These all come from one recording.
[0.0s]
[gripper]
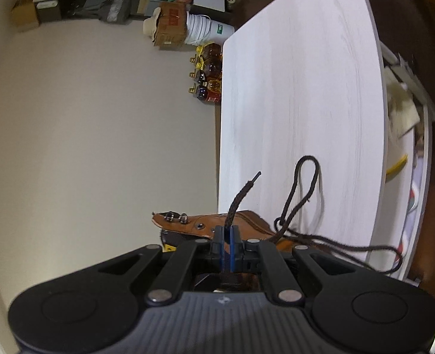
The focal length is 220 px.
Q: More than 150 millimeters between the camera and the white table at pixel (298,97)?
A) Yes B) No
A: A
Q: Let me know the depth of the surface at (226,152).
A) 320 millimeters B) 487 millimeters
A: B
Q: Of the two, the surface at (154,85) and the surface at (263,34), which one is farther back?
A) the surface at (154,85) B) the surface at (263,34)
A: A
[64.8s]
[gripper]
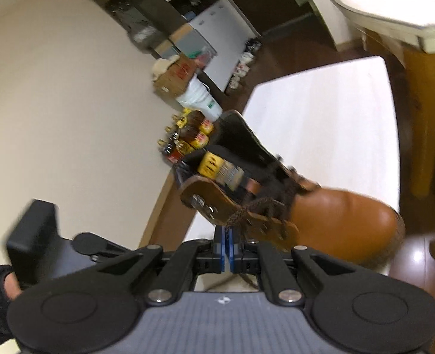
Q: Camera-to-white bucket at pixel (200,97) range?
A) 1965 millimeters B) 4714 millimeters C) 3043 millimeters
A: A
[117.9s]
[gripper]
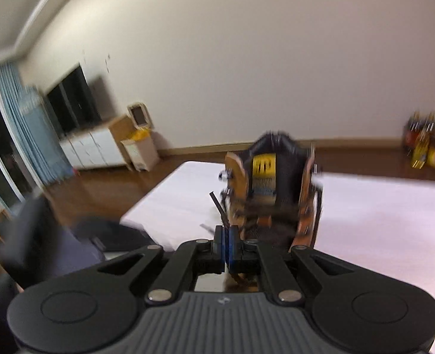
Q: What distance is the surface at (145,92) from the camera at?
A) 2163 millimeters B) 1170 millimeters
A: A
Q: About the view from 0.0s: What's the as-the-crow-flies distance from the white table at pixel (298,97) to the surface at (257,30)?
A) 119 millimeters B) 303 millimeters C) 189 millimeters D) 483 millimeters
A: C
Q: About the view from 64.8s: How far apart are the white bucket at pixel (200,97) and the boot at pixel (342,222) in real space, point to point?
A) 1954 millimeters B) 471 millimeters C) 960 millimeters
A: A
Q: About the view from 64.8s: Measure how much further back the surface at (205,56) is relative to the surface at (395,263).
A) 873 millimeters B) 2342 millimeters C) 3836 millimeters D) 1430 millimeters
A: D
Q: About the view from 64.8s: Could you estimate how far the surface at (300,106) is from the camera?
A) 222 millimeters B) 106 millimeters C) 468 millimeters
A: C
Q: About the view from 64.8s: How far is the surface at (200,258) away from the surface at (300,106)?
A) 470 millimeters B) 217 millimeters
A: A
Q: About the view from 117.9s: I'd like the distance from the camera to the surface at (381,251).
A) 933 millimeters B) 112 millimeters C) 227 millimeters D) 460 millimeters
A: C
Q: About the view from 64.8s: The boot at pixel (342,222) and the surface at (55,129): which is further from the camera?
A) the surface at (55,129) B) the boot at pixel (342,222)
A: A
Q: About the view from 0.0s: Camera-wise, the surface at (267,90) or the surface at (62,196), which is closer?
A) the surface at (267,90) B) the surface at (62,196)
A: A
